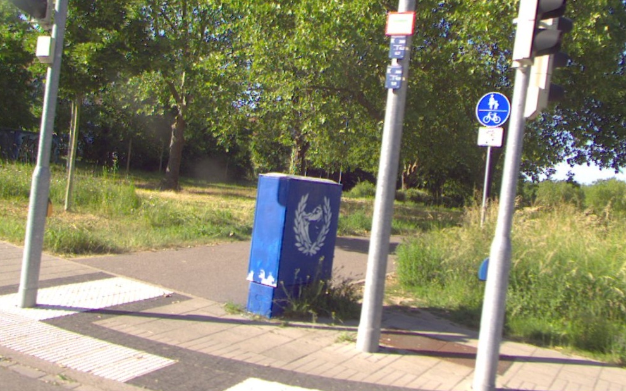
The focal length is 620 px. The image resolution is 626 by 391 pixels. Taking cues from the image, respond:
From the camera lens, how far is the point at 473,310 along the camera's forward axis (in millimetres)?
7694

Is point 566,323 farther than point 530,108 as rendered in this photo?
Yes

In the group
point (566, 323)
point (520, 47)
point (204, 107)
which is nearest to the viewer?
point (520, 47)

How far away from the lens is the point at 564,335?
22.3 feet

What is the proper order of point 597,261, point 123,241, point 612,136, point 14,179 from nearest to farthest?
point 597,261
point 123,241
point 14,179
point 612,136

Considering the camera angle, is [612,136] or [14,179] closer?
[14,179]

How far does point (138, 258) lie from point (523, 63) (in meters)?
5.90

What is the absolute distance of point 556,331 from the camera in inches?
269

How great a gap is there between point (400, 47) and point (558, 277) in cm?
371

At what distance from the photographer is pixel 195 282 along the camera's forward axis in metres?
7.58

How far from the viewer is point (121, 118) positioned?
32.9 metres

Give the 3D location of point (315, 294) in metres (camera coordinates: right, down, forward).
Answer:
(0.01, 1.01, 6.62)

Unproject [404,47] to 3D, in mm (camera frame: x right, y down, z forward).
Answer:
(799, -1257, 5523)

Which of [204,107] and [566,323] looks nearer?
[566,323]

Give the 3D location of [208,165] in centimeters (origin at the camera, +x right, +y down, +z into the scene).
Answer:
(-870, -238, 5143)

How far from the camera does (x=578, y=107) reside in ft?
72.9

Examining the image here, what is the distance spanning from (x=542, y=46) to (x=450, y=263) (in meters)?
4.61

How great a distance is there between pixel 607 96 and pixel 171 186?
1663cm

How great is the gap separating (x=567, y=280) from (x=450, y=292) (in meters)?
1.54

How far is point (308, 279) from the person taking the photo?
6464 mm

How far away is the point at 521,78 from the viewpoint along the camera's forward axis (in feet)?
16.1

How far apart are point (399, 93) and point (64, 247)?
17.5 feet

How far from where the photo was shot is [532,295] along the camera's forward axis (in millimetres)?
7659
